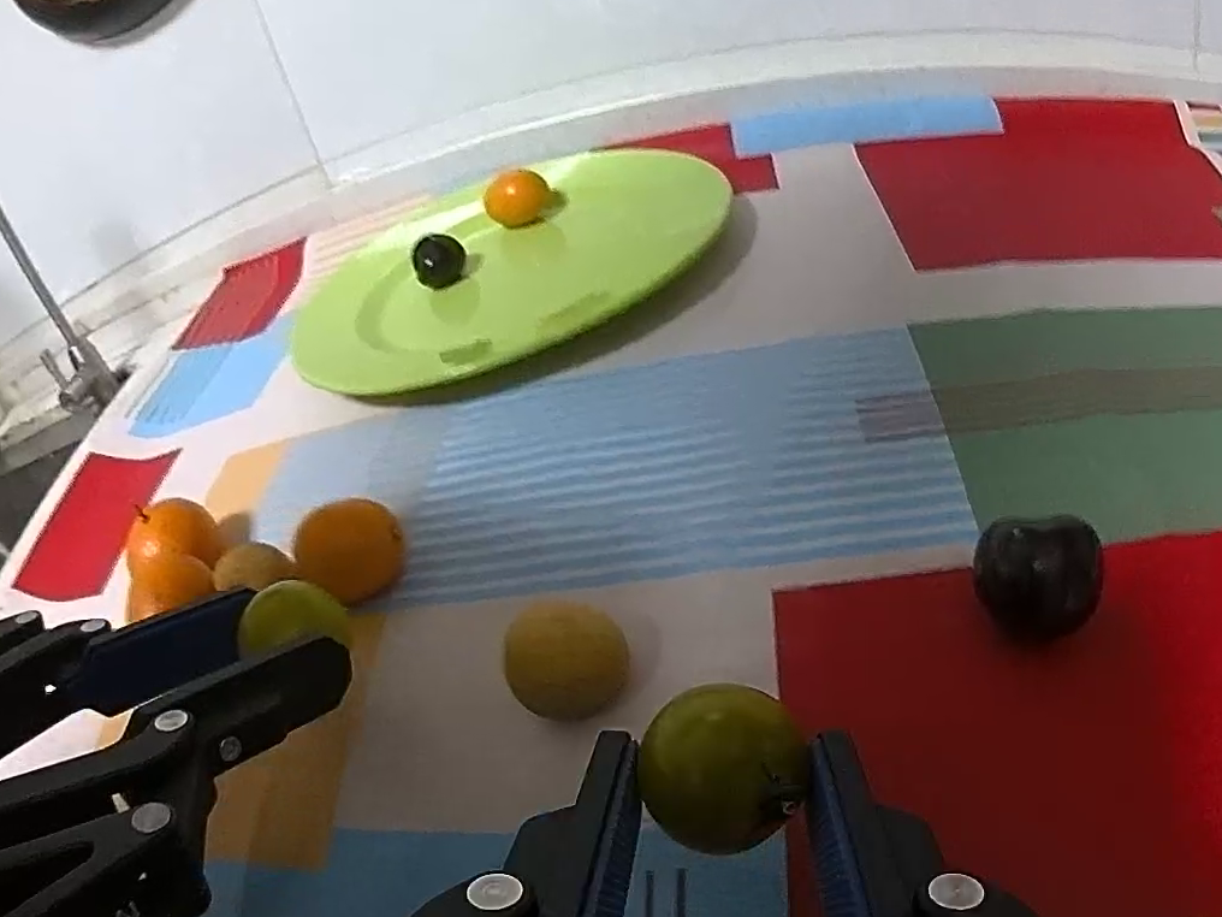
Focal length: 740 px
> From the viewpoint of someone facing the lens, which side is the small dark fruit @ (1034, 568) on when compared to the yellow fruit @ (567, 656), right or left?
left
> If this photo were placed immediately to the right of another photo, would the small dark fruit @ (1034, 568) be closer to the join than to this photo's outer edge?
no
> With equal real widths, which would appear wider in the image: the yellow fruit @ (567, 656) or the small orange fruit @ (520, 194)?
the yellow fruit
> Using a heat-style depth colormap where near is light and far is dark, would the yellow fruit @ (567, 656) or the small orange fruit @ (520, 194) be the darker patch? Answer the yellow fruit @ (567, 656) or the small orange fruit @ (520, 194).
the small orange fruit
